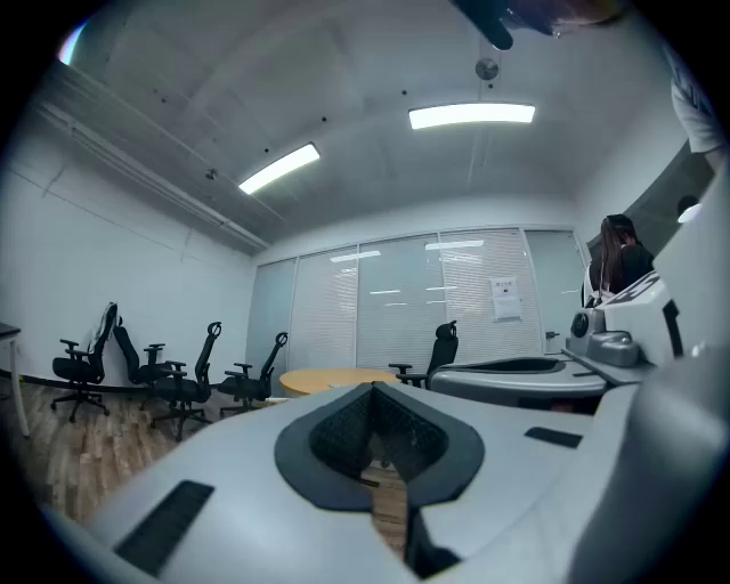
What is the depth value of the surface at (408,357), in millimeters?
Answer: Around 1748 millimeters.
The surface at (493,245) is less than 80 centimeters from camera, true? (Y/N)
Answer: N
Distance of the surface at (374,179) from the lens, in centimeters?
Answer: It's about 243.4 centimeters away.
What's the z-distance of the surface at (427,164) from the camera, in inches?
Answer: Estimated at 84.0 inches.
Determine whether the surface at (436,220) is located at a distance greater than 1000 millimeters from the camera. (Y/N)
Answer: Y
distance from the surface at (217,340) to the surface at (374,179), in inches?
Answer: About 141.1 inches apart.
